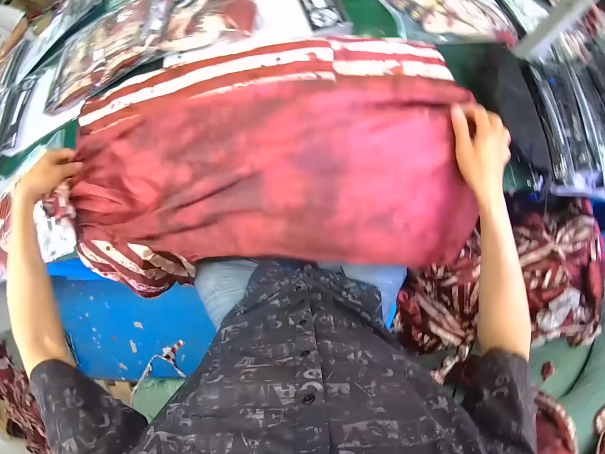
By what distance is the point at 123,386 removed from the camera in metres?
0.985

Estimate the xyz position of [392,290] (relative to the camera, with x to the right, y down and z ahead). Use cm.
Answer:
(19.7, 13.7, 56.6)

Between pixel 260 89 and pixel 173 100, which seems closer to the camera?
pixel 260 89

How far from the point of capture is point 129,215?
1.213 ft

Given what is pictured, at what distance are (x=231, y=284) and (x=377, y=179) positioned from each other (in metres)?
0.386

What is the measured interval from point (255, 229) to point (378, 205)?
168mm

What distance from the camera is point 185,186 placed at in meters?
0.323

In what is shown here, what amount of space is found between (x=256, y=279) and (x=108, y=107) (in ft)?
1.596

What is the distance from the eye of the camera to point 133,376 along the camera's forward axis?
3.716 ft

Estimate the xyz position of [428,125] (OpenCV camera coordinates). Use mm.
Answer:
(176, -142, 336)

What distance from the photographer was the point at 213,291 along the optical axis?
22.61 inches

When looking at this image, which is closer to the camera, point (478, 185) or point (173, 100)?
point (478, 185)

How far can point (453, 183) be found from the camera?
362 millimetres

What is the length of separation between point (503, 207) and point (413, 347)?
1077 millimetres

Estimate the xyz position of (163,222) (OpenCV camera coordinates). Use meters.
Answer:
(-0.191, -0.008, 0.343)

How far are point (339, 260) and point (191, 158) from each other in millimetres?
251

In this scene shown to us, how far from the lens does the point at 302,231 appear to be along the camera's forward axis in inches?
14.34

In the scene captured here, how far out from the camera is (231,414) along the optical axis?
200 mm

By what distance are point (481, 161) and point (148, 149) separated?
1.513ft

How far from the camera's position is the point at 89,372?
115.2 centimetres
